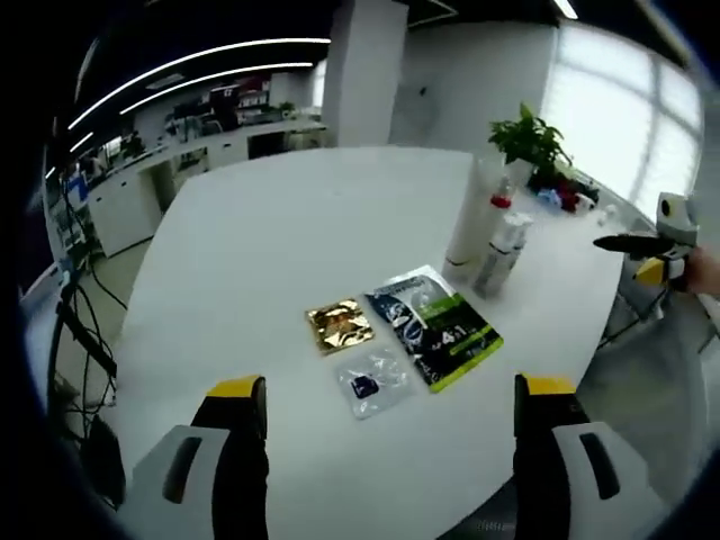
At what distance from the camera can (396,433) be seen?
0.179 meters

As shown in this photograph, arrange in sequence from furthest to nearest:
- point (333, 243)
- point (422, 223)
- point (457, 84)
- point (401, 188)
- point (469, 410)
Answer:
point (457, 84)
point (401, 188)
point (422, 223)
point (333, 243)
point (469, 410)

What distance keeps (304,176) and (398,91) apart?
3.249m

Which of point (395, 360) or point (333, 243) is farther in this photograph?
point (333, 243)

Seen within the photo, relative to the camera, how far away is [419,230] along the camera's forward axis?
448 millimetres

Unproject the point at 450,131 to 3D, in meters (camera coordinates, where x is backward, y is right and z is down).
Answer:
(-2.461, 0.821, -1.803)

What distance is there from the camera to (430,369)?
9.08 inches

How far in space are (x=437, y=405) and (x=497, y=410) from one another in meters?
0.068

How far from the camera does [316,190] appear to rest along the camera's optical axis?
557 mm

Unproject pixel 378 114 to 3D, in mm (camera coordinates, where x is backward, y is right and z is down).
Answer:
(-2412, -66, -1985)

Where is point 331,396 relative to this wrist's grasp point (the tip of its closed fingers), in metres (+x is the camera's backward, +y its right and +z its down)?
(-0.076, -0.047, 0.061)

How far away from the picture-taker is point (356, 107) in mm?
2202

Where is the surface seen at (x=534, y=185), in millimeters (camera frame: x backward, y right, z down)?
(-893, 707, -432)

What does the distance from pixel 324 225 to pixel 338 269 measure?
0.427ft

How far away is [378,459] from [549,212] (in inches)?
36.14

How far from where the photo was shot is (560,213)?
0.735m

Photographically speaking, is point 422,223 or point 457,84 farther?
point 457,84

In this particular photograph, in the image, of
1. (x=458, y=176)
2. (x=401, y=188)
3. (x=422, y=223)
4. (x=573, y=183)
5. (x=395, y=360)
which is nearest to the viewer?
(x=395, y=360)

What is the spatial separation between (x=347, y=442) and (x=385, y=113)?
124.00 inches

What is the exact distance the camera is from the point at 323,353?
0.771 feet

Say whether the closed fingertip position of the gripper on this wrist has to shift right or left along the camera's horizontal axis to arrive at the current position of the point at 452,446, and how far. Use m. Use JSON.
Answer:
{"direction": "right", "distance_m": 0.065}

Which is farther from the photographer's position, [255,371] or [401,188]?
[401,188]

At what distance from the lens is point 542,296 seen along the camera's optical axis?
341 mm

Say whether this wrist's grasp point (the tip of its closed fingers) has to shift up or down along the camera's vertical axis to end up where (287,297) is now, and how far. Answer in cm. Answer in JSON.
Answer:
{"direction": "up", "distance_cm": 2.5}

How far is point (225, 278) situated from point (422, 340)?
28.7cm

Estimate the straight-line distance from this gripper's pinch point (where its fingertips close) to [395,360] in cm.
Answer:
12.1

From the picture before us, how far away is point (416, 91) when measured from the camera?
2.520m
